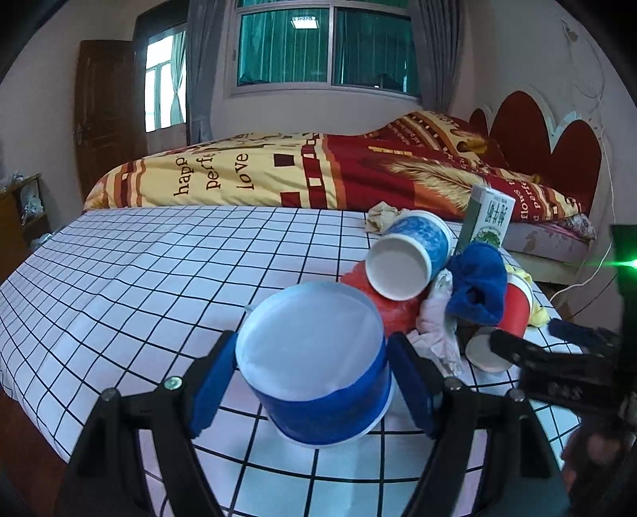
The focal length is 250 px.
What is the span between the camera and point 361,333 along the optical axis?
0.100 meters

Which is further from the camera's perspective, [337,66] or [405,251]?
[337,66]

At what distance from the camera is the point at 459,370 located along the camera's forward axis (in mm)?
174

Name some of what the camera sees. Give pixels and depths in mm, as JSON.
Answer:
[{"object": "checked table", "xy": [139, 270], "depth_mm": 302}, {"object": "blue-and-white paper cup", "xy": [315, 366], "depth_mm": 96}]

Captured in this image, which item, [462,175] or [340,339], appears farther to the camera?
[462,175]

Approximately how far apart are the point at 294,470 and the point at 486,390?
0.571ft

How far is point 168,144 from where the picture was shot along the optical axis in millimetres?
2043

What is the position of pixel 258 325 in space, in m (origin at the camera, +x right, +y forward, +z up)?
(-0.026, 0.118, -0.027)

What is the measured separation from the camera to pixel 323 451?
0.433 feet

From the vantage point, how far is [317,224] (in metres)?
0.439

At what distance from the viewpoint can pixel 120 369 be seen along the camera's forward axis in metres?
0.166

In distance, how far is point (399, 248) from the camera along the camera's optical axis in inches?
6.82

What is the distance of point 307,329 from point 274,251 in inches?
10.20

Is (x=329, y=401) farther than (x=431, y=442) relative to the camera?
No

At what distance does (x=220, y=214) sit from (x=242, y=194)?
84 mm

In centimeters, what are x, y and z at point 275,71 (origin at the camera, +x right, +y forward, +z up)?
(-30.1, 152.2, 168.5)

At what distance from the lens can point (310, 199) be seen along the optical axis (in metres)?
0.519

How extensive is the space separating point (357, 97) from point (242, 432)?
2.112 meters
